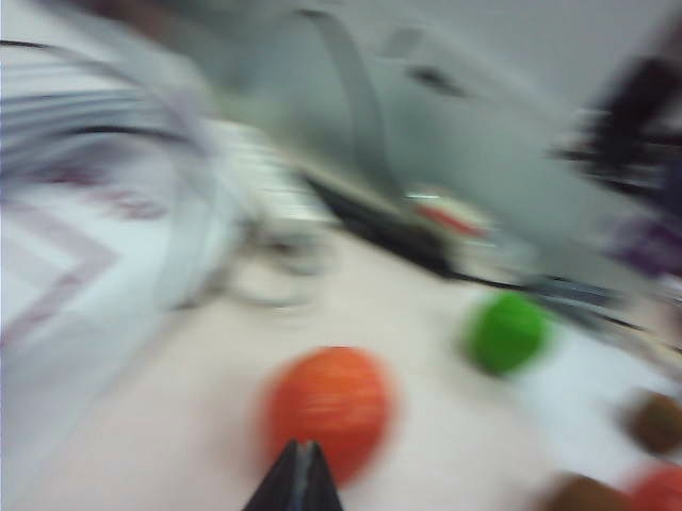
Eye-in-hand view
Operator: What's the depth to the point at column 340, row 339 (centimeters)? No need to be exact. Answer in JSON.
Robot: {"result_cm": 40}
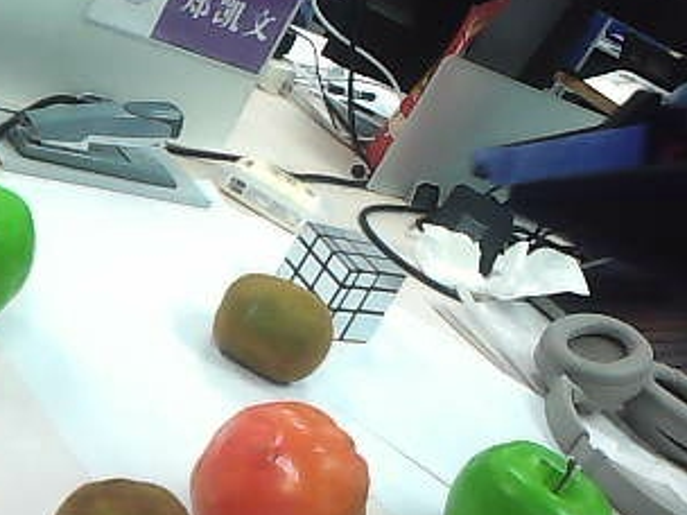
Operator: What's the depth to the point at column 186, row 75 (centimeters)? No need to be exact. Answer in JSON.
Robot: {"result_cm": 84}
